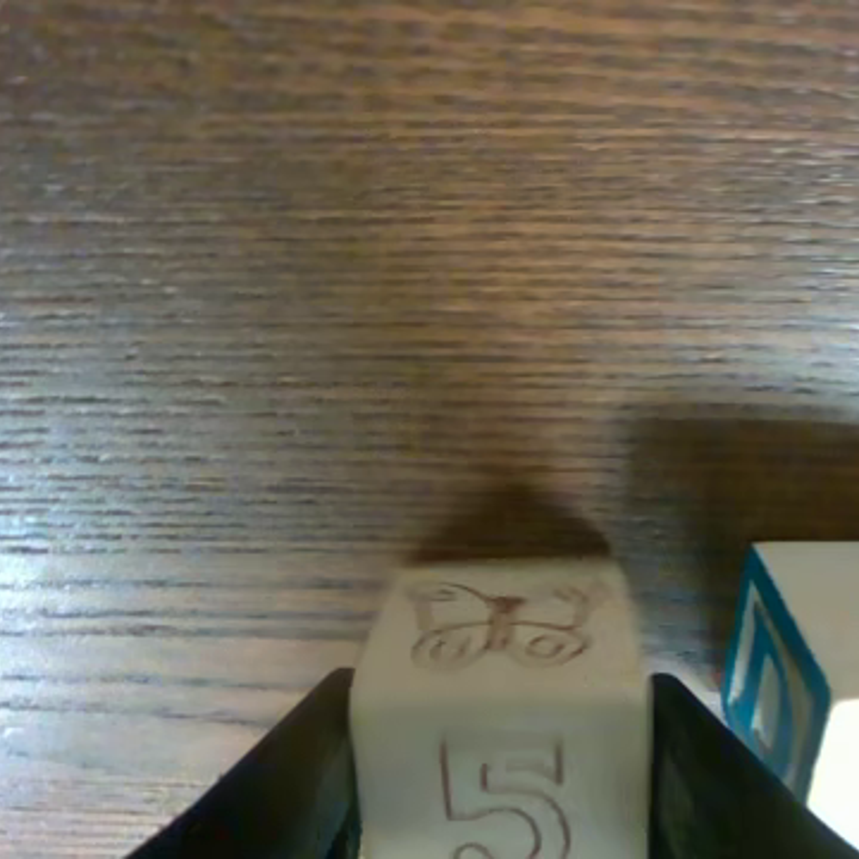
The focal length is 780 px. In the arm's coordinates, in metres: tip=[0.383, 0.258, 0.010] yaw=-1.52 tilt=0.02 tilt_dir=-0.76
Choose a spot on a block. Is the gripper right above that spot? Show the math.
Block: at (502, 714)
Going straight down, the gripper lands at: (497, 711)
Gap right in the image ≈ 0.001 m
Gap up in the image ≈ 0.014 m
Image right, in the arm's axes = (cos(yaw), sin(yaw)) = (cos(-1.52), sin(-1.52)) = (0.051, -0.999)
Image up, in the arm's axes = (-sin(yaw), cos(yaw)) = (0.999, 0.051)
Move = gap right × image right + gap up × image up = 0.001 × (0.051, -0.999) + 0.014 × (0.999, 0.051) = (0.014, 0.000) m
Target = tip + move = (0.383, 0.258) + (0.014, 0.000) = (0.397, 0.258) m
Length of the move = √(0.014² + 0.000²) = 0.014 m
Lined up (within 0.02 m)? 0.014 < 0.02, so yes
